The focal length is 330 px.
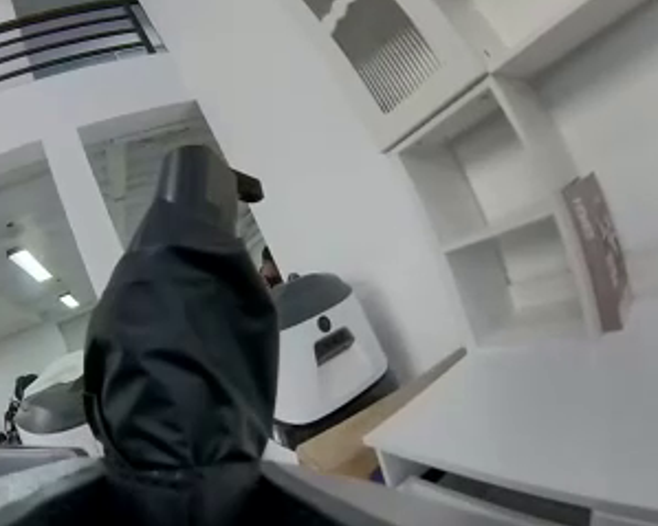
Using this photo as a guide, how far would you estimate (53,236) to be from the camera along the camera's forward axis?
8.716ft

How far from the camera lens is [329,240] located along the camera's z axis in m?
1.536

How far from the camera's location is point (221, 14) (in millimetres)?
1472

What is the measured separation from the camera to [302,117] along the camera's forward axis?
1.383 metres

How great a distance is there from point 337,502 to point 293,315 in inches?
38.28

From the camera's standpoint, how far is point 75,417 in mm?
561

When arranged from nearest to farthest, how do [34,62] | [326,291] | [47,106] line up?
[326,291]
[47,106]
[34,62]

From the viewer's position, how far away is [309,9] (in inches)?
31.71

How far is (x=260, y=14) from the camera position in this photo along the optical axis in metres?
1.298

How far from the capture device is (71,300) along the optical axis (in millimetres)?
4015

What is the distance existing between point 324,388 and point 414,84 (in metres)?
0.837

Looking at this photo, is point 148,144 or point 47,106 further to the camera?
point 148,144

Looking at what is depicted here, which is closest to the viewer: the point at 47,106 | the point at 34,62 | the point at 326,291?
the point at 326,291

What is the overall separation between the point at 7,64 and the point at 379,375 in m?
3.037

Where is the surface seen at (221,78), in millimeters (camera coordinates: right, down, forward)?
(-526, -1054, 1708)

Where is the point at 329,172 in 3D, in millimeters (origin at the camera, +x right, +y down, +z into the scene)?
(10, -363, 1392)

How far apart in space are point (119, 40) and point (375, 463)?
10.100 ft

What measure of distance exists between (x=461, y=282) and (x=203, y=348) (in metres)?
0.830

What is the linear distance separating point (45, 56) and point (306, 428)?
293.4 cm

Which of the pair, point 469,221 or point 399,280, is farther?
point 399,280

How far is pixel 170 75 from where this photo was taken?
1.933 m

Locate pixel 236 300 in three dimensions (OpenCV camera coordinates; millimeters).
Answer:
(-27, 11, 99)
